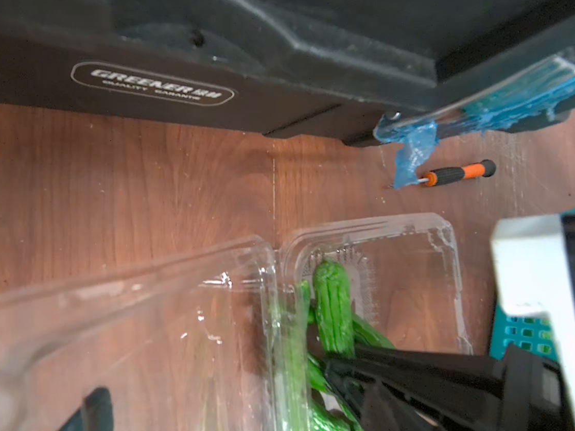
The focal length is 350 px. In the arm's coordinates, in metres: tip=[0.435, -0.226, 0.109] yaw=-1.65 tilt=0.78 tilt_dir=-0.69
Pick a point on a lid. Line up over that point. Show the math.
Lid: at (75, 299)
Where the gripper would land: (153, 328)
Gap right in the picture ≈ -0.036 m
Gap up in the picture ≈ 0.015 m
Picture right, in the arm's axes = (cos(yaw), sin(yaw)) = (cos(-1.65), sin(-1.65)) = (-0.079, -0.997)
Picture up, in the arm's axes = (-sin(yaw), cos(yaw)) = (0.997, -0.079)
Move = gap right * picture right + gap up * picture up = -0.036 * (-0.079, -0.997) + 0.015 * (0.997, -0.079) = (0.018, 0.035) m
Goal = tip + move = (0.435, -0.226) + (0.018, 0.035) = (0.453, -0.191) m
Distance to move = sqrt(0.018^2 + 0.035^2) = 0.039 m
Lined up to begin with (within 0.02 m)? 0.039 >= 0.02, so no
